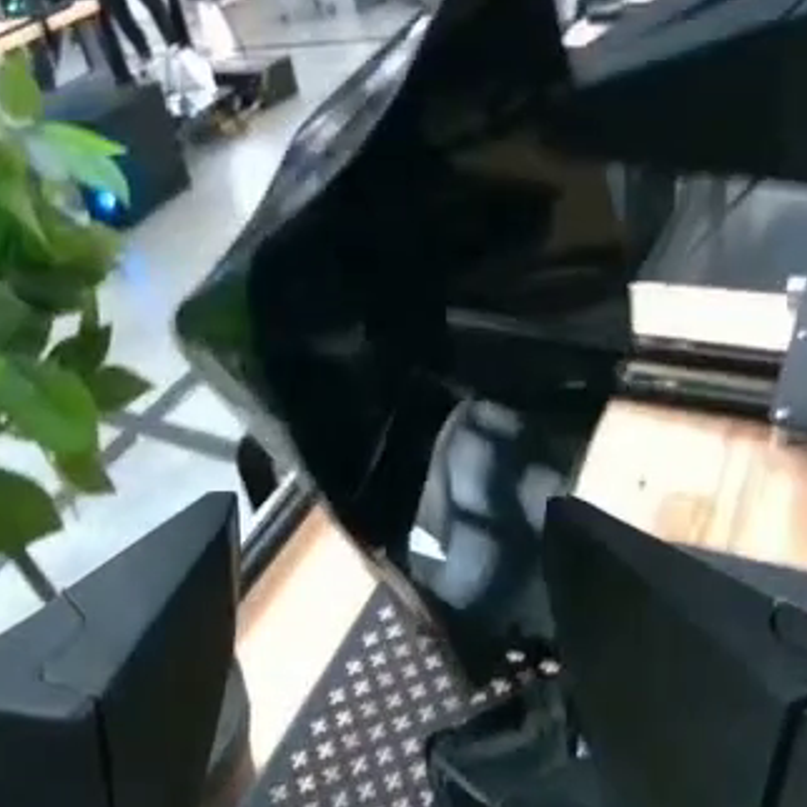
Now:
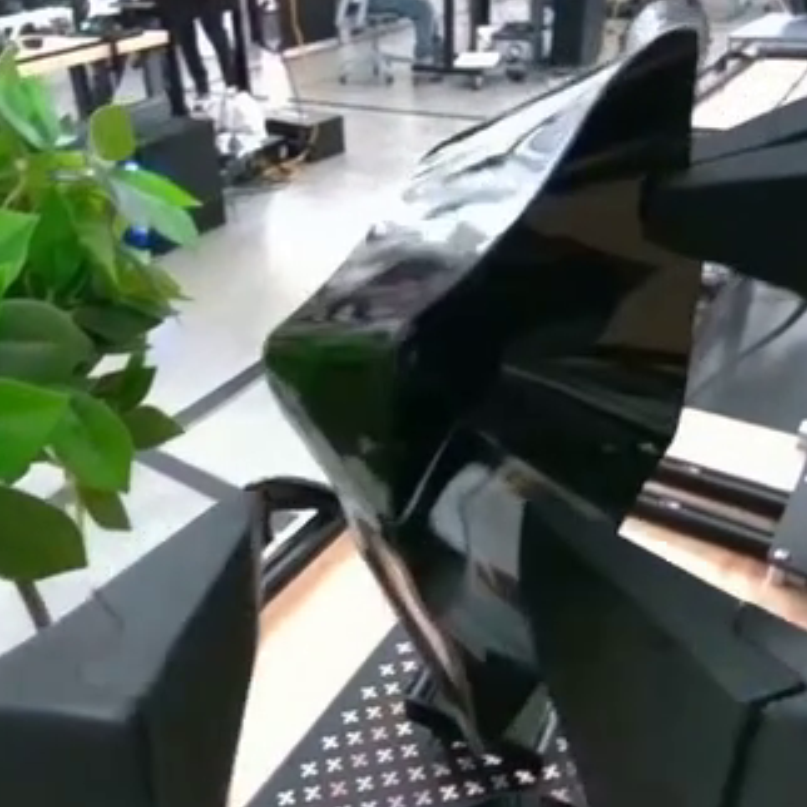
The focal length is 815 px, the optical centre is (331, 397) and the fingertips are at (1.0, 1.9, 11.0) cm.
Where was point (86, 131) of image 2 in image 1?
out of view
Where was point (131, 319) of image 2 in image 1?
[71, 278]
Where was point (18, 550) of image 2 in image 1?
out of view
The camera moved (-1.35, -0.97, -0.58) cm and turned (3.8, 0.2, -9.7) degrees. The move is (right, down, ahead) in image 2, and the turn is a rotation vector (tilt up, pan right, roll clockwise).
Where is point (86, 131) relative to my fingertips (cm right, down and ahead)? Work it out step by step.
In image 1: out of view, so can't triangulate
Estimated depth: about 29.4 cm
Right of the camera = (x - centre x) * depth / focal length = (86 - 331) * 29.4 / 815 = -8.8 cm
Down from the camera = (y - centre y) * depth / focal length = (131 - 397) * 29.4 / 815 = -9.6 cm
From the fingertips = (right, down, depth) - fingertips = (-8.8, -9.6, 29.4) - (1.0, 1.9, 11.0) = (-9.8, -11.5, 18.4) cm
Between the fingers? no
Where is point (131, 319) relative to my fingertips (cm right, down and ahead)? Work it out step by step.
In image 1: (71, 278)
Lens distortion: small
Corrected for the turn = (71, 278) rotated by (-3.8, -0.2, 9.7) degrees = (89, 291)
Shift in x = 89 - 131 = -42 px
Pixels from centre = 89 - 331 = -242 px
Depth = (focal length * move right - pixels from centre * move ahead) / shift = (815 * (-1.35) - (-242) * (-0.58)) / (-42) = (-1100.25 - 140.36) / (-42) = -1240.61 / (-42) = 29.5 cm
Right of the camera = (x - centre x) * depth / focal length = (131 - 331) * 29.5 / 815 = -7.2 cm
Down from the camera = (y - centre y) * depth / focal length = (319 - 397) * 29.5 / 815 = -2.8 cm
From the fingertips = (right, down, depth) - fingertips = (-7.2, -2.8, 29.5) - (1.0, 1.9, 11.0) = (-8.2, -4.7, 18.5) cm
Between the fingers? no
